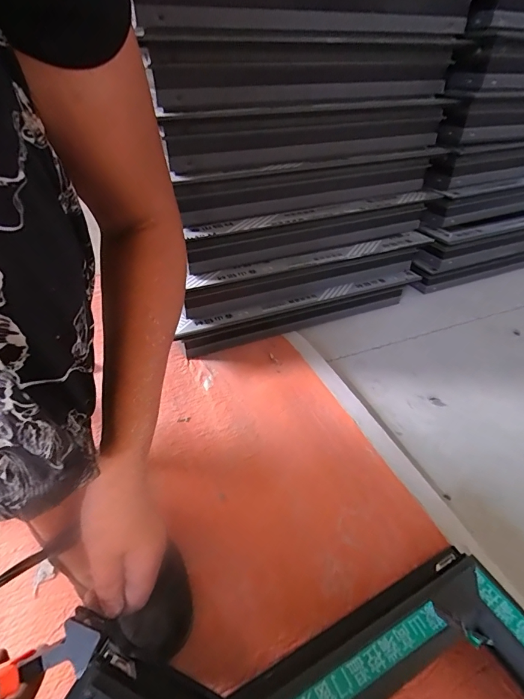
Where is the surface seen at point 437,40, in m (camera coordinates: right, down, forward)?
(0.270, -0.476, 0.575)

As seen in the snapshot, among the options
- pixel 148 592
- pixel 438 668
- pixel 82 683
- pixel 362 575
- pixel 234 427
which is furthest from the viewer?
pixel 234 427

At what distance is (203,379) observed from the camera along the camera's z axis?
0.653m

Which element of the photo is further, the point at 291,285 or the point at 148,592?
the point at 291,285

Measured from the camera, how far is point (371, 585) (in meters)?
0.397

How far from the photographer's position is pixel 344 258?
0.708 metres

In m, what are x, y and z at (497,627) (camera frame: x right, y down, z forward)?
(0.198, 0.234, 0.314)

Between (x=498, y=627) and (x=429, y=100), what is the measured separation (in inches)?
29.43

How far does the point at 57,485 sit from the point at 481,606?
14.05 inches

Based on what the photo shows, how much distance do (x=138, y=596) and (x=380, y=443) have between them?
0.366 meters

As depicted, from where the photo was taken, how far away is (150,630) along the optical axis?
1.122 feet

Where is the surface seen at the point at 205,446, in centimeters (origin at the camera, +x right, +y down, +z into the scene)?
(-8.1, 13.9, 53.6)

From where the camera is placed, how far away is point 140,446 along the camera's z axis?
30.4 centimetres

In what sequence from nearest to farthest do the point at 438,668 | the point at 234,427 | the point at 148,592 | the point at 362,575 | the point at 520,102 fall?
the point at 148,592, the point at 438,668, the point at 362,575, the point at 234,427, the point at 520,102

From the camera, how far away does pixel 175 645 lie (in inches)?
13.30

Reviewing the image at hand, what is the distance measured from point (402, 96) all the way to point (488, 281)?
0.546 metres

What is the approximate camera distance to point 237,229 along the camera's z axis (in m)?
0.591

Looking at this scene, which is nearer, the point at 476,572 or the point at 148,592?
the point at 148,592

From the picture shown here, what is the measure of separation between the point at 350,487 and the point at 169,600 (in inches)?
9.88

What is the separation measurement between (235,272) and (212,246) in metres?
0.065

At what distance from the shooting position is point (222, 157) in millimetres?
571

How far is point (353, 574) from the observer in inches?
15.99

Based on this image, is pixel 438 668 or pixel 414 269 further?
pixel 414 269
